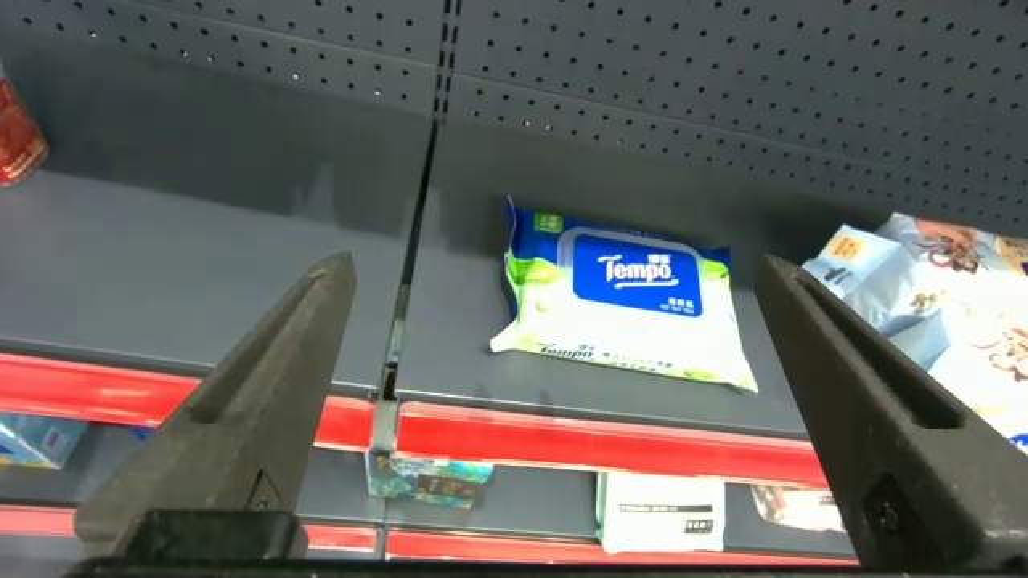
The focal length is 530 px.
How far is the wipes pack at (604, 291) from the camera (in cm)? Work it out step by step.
Actual size ≈ 17.1 cm
Edges: (507, 276), (732, 311)
Size in pixels = √((732 - 507)² + (311 - 276)²) = 228 px
Distance = focal length · actual size / size in pixels = 530 · 17.1 / 228 = 39.8 cm
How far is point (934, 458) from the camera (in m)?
0.07
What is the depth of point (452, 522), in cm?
72.8
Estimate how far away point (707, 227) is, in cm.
52.0
